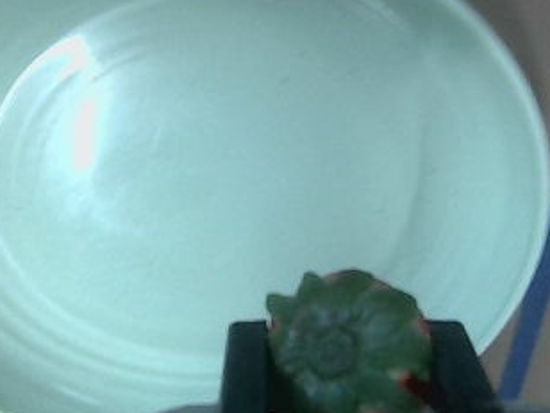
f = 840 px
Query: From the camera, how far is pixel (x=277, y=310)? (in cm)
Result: roughly 14.8 centimeters
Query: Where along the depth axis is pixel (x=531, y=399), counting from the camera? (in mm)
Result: roughly 339 millimeters
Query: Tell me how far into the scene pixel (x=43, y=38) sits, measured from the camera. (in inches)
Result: roughly 8.6 inches
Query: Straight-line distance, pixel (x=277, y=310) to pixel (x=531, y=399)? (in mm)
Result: roughly 225 millimeters
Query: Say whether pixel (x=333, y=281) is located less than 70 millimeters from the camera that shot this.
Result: no
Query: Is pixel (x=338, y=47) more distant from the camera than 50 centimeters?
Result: no
